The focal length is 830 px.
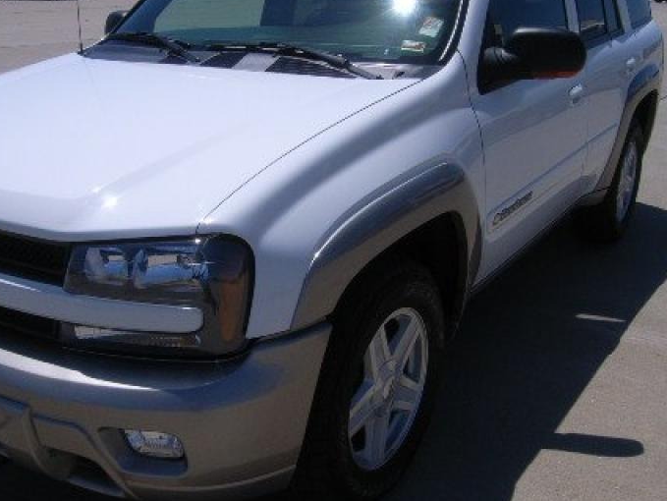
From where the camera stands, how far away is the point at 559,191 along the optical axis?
386cm

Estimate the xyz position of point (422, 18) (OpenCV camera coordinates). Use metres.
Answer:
(0.32, -0.83, 3.01)

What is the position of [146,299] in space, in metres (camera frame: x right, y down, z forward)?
(-0.44, 0.11, 1.93)

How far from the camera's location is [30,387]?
1957 mm

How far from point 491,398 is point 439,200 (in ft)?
3.89

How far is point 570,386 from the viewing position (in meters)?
3.55

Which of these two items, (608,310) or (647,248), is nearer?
(608,310)

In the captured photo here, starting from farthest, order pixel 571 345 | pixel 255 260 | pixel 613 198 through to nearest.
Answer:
1. pixel 613 198
2. pixel 571 345
3. pixel 255 260

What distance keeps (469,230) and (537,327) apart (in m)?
1.48

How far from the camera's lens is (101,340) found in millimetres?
1990

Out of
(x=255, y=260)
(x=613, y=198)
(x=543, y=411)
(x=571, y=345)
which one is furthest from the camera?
(x=613, y=198)

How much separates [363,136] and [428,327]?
72 cm

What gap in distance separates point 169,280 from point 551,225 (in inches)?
99.9

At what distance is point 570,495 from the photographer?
9.22 feet

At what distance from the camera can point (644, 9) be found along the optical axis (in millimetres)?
5454

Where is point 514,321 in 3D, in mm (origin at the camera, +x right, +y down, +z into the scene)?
(887, 351, 4179)

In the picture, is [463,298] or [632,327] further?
[632,327]

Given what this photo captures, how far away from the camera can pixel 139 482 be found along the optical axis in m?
2.03

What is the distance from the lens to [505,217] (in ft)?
10.6

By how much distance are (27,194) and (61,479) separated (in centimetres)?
76

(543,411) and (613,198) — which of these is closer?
(543,411)

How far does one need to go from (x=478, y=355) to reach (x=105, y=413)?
87.5 inches

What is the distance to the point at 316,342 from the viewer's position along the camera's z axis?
2088 millimetres
